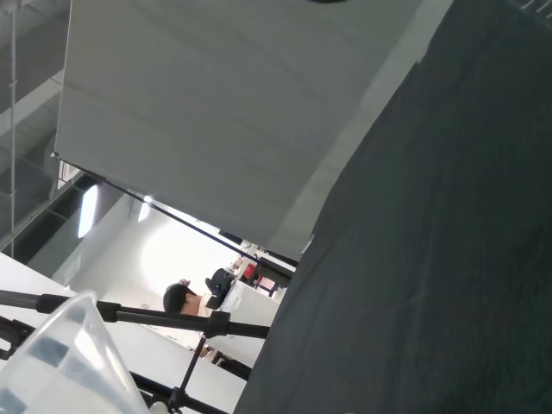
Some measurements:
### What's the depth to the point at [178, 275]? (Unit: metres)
6.74 m.

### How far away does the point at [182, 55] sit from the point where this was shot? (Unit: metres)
1.68 m.

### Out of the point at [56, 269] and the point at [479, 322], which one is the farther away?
The point at [56, 269].

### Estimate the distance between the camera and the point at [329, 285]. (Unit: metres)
0.51 m.

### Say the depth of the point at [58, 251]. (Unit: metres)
6.47 m.

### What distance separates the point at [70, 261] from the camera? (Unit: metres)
6.44 m.

